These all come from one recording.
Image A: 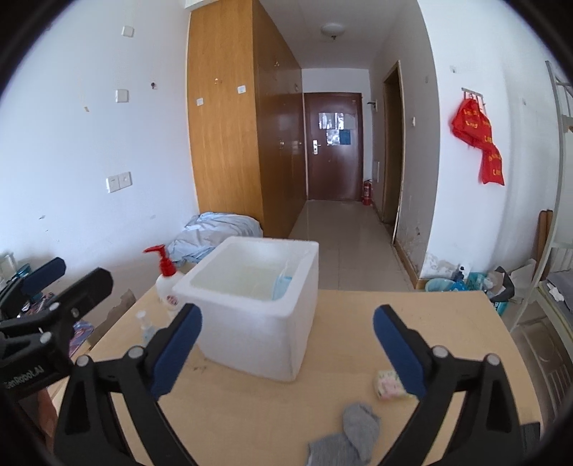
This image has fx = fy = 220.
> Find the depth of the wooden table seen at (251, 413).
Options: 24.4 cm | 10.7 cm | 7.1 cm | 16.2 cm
24.4 cm
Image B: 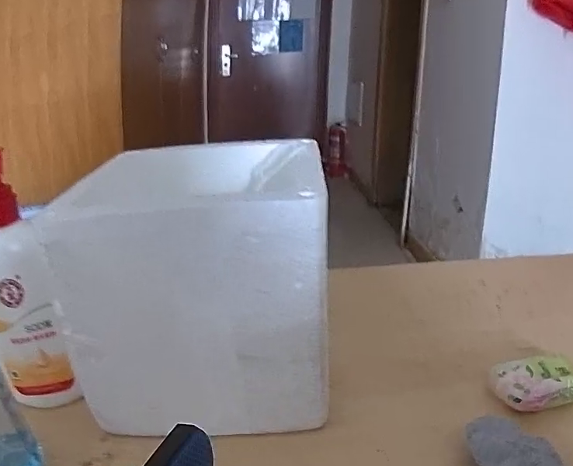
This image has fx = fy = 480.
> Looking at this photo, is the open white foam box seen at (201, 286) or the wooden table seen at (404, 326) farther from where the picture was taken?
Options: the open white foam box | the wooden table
the wooden table
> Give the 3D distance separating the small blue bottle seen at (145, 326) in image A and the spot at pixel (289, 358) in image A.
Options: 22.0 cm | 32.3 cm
22.0 cm
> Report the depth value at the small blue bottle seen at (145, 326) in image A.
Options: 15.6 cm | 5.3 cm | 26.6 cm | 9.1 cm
26.6 cm
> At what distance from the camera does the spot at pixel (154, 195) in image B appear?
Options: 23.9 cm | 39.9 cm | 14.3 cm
39.9 cm
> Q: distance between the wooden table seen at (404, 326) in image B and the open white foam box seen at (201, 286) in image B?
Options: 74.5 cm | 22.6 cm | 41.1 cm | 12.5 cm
22.6 cm
